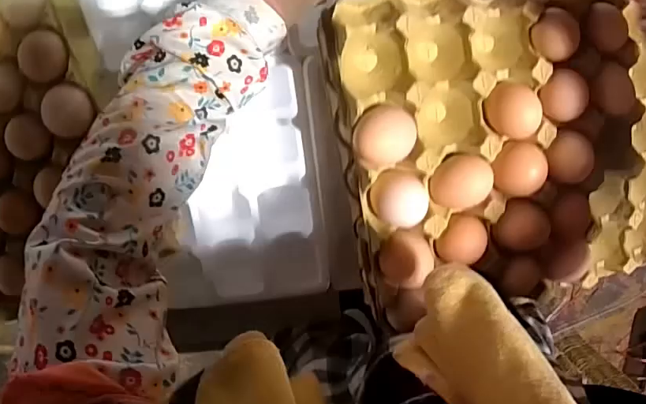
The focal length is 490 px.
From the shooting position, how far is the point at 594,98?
0.341 metres

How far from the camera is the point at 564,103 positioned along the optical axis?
32.7cm

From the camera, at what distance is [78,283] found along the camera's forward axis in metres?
0.207

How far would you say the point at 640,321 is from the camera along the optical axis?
1671mm

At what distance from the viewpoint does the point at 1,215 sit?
1.130 feet

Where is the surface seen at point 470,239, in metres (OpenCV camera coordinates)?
(0.112, 0.031, 0.360)

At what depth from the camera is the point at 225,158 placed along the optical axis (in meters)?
0.530

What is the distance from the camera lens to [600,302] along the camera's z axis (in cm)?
162.6

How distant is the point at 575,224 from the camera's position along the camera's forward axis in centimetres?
36.2

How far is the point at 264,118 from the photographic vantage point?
527 mm
